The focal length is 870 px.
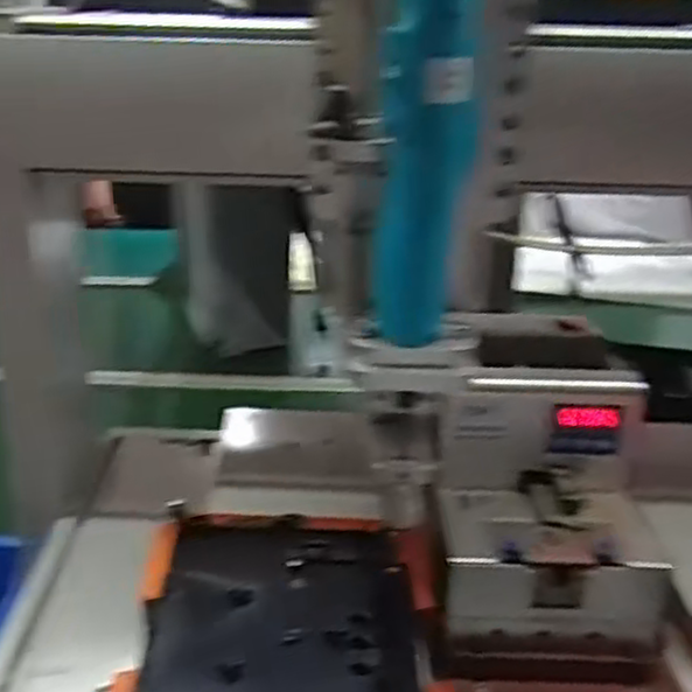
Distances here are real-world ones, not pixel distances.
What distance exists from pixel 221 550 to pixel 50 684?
119mm

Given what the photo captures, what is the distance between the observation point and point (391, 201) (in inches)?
16.26

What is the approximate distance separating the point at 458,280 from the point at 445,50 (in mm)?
128

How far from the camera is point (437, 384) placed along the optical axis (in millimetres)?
433

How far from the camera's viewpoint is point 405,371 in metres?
0.430

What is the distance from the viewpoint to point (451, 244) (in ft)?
1.411

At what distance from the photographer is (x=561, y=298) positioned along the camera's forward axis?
1.356 meters

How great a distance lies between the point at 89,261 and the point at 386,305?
1.709 metres

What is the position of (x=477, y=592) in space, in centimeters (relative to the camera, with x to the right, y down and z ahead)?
(7.4, 13.8, 49.3)

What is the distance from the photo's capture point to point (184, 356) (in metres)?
1.514

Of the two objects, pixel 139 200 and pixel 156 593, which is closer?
pixel 156 593

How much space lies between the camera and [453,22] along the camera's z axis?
375mm

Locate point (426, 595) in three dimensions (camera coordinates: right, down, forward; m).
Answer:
(0.044, 0.137, 0.480)

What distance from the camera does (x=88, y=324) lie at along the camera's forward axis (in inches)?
58.95

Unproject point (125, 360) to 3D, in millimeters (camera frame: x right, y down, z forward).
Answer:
(-393, 25, 1526)

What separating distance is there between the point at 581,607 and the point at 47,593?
330 millimetres

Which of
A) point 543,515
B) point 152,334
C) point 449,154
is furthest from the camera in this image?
point 152,334

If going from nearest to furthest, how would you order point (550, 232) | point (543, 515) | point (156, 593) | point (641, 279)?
point (156, 593) → point (543, 515) → point (550, 232) → point (641, 279)

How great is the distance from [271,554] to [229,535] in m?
0.032

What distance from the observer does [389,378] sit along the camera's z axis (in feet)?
1.403

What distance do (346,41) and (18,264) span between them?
27.8cm

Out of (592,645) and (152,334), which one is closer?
(592,645)

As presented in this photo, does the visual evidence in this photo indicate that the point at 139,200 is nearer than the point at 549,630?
No
